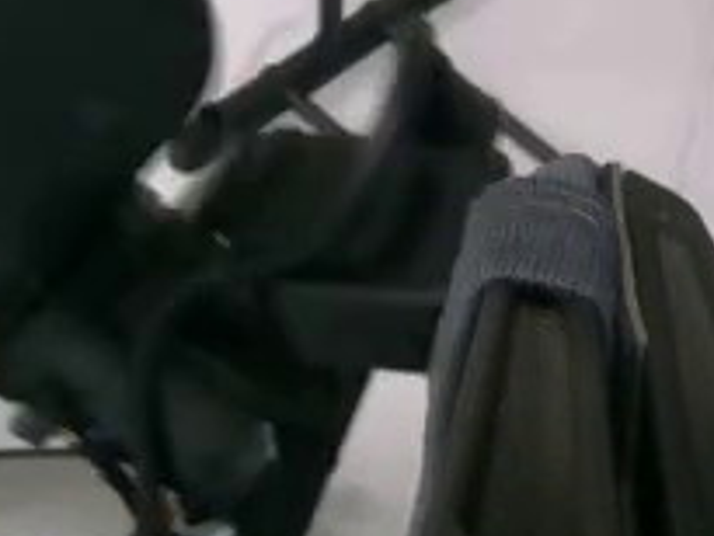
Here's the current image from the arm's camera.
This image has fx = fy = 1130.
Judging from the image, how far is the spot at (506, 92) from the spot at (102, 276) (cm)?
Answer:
99.0 centimetres
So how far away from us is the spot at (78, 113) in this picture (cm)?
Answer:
24.1 centimetres
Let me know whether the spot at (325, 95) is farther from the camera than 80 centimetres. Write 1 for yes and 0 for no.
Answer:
1
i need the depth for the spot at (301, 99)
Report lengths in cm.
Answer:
116.4 centimetres
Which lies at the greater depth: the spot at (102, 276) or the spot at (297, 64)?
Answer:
The spot at (297, 64)
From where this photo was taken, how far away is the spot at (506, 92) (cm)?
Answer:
120.7 centimetres
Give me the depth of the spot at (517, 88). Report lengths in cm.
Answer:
121.0 centimetres
